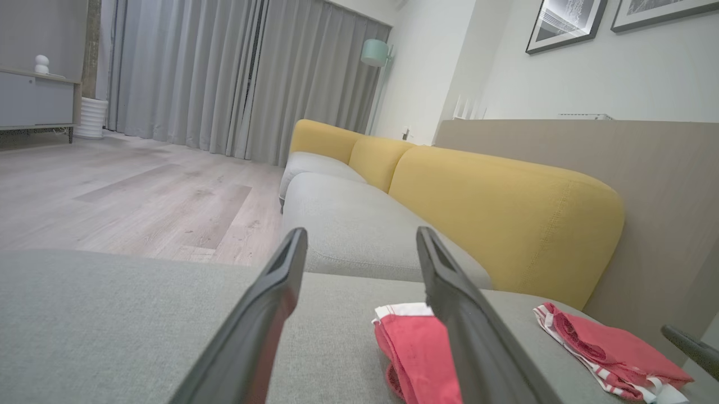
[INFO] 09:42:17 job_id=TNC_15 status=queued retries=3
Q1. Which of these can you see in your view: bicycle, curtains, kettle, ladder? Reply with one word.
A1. Curtains

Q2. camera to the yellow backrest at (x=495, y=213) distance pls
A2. 88 centimeters

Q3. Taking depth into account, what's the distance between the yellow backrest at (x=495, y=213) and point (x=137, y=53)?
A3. 376 centimeters

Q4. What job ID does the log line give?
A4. The job ID is TNC_15.

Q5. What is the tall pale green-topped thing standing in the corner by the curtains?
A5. It is a floor lamp.

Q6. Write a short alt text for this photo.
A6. Gripper over folded cloths on a sofa

